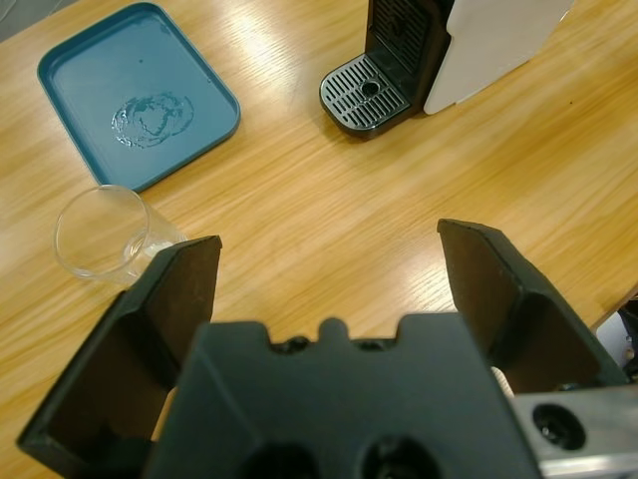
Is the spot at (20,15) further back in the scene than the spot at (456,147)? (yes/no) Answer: yes
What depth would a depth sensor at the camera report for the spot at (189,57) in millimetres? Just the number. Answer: 353
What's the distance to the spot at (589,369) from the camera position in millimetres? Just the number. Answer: 61
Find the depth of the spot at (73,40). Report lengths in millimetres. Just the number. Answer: 350
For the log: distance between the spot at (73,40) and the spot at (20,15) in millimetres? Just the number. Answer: 1838
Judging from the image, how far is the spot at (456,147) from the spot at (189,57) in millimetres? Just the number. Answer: 331
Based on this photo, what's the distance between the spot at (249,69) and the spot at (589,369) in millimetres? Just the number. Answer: 412
